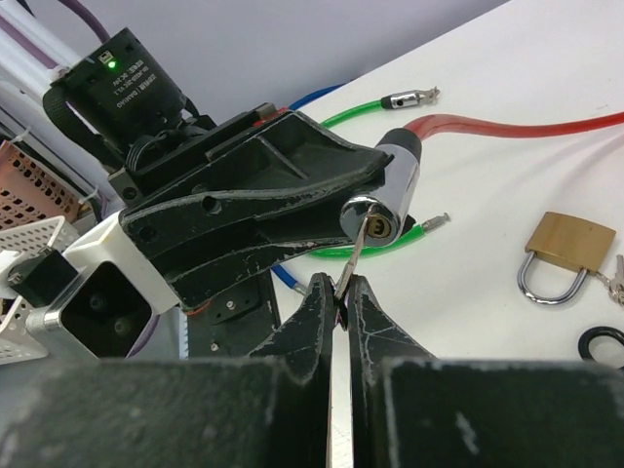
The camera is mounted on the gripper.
**Question:** Would you say the point at (510, 332) lies more than 80 centimeters from where the camera is?
**Answer:** No

**Question:** Give me the range from the camera to the point at (331, 270). Reply in plain English.
**Answer:** Depth: 50.8 centimeters.

**Question:** What is the true 3D distance from the point at (510, 332) to the point at (62, 113)? Reply in plain English.
**Answer:** Just about 38.2 centimeters.

**Question:** please estimate depth for the point at (440, 59)
Reply in plain English.
**Answer:** Roughly 67.9 centimeters.

**Question:** distance from camera to the point at (62, 113)? Reply in plain English.
**Answer:** 25.0 centimeters, roughly.

**Question:** Give me the range from the camera to the point at (502, 214). Reply in plain English.
**Answer:** About 45.4 centimeters from the camera.

